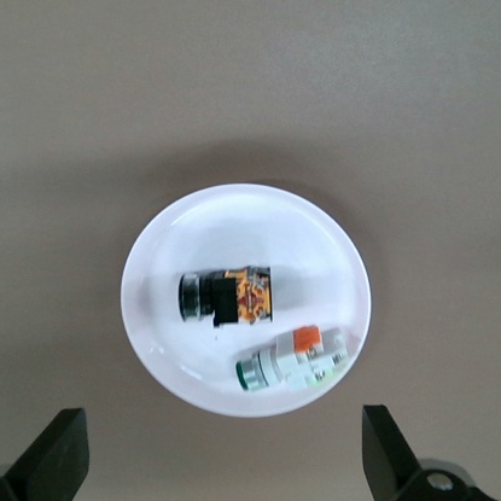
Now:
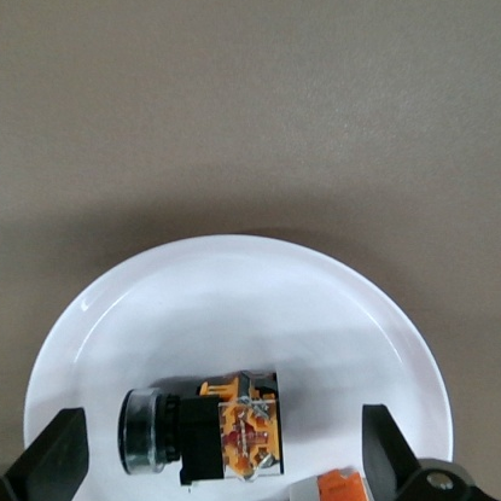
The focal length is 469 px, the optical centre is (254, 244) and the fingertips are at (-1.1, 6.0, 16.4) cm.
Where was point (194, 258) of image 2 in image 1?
[222, 197]
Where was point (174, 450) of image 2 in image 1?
[210, 307]
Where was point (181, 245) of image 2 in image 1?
[215, 189]
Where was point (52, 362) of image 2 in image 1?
[136, 258]
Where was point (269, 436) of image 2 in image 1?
[264, 300]
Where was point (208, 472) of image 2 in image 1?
[229, 317]
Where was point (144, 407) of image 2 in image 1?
[192, 283]
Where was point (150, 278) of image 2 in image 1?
[194, 209]
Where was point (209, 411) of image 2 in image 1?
[230, 285]
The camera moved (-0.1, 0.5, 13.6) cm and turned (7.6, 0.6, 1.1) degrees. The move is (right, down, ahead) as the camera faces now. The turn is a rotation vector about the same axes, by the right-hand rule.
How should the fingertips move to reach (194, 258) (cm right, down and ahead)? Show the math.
Same point in image 1: (222, 197)
Lens distortion: small
With the camera's turn undone = (222, 197) rotated by (-7.6, -0.6, -1.1) degrees = (217, 260)
Parallax in x = 217 - 194 = 23 px
Pixels from centre = 217 - 254 = -37 px
Depth = (focal length · move right - pixels from centre · move ahead) / parallax = (469 · (-0.1) - (-37) · 13.6) / 23 = (-46.9 - (-503.2)) / 23 = 456.3 / 23 = 19.8 cm
Right of the camera = (x - centre x) · depth / focal length = (194 - 254) · 19.8 / 469 = -2.5 cm
Down from the camera = (y - centre y) · depth / focal length = (258 - 244) · 19.8 / 469 = 0.6 cm
From the fingertips = (right, down, depth) - fingertips = (-2.5, 0.6, 19.8) - (-1.1, 6.0, 16.4) = (-1.4, -5.4, 3.4) cm
Is that point where the fingertips would close? no
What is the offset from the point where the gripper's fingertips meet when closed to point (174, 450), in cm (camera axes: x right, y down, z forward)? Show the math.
Same point in image 1: (210, 307)
Lens distortion: small
With the camera's turn undone = (210, 307) rotated by (-7.6, -0.6, -1.1) degrees = (206, 373)
Parallax in y = 373 - 450 = -77 px
Pixels from centre = 373 - 244 = 129 px
Depth = (focal length · move down - pixels from centre · move ahead) / parallax = (469 · 0.5 - 129 · 13.6) / (-77) = (234.5 - 1754.4) / (-77) = -1519.9 / (-77) = 19.7 cm
Right of the camera = (x - centre x) · depth / focal length = (174 - 254) · 19.7 / 469 = -3.4 cm
Down from the camera = (y - centre y) · depth / focal length = (450 - 244) · 19.7 / 469 = 8.7 cm
From the fingertips = (right, down, depth) - fingertips = (-3.4, 8.7, 19.7) - (-1.1, 6.0, 16.4) = (-2.3, 2.7, 3.3) cm
Is that point where the fingertips would close? no
